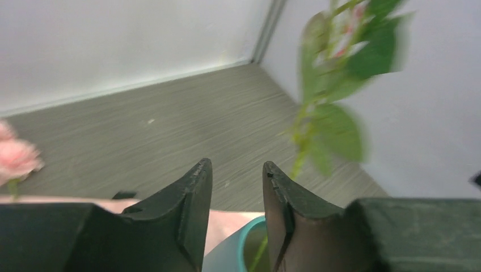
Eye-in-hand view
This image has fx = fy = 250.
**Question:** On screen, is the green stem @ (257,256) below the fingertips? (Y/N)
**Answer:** Y

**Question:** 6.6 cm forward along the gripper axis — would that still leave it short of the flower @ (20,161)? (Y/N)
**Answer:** Y

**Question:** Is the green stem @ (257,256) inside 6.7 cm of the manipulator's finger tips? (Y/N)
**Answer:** N

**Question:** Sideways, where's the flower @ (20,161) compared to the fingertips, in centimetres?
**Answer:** left 32 cm

